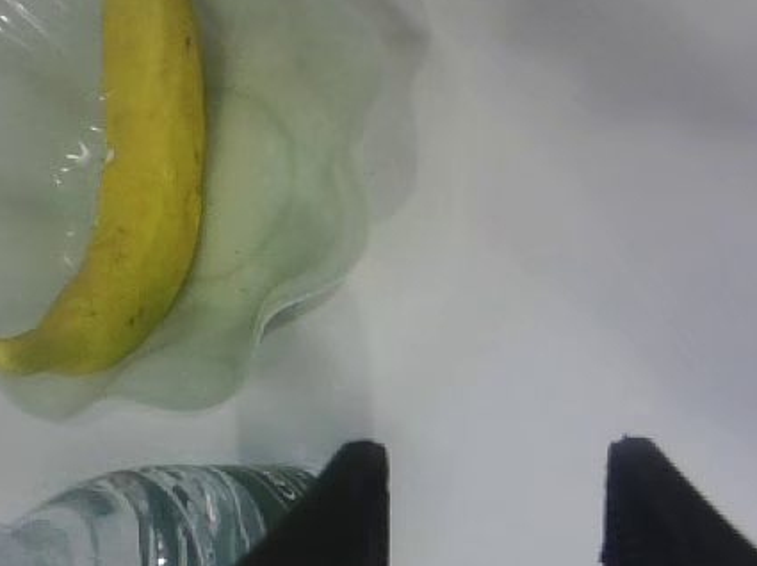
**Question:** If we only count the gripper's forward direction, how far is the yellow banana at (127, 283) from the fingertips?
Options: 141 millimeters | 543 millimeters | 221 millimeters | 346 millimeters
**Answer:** 221 millimeters

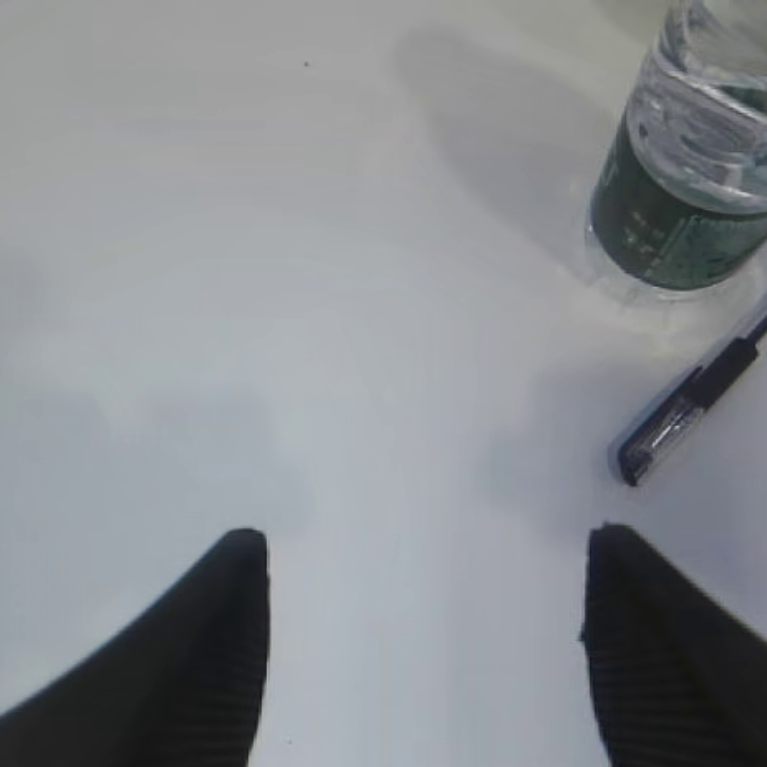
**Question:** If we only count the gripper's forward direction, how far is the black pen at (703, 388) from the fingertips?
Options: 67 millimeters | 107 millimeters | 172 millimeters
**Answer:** 172 millimeters

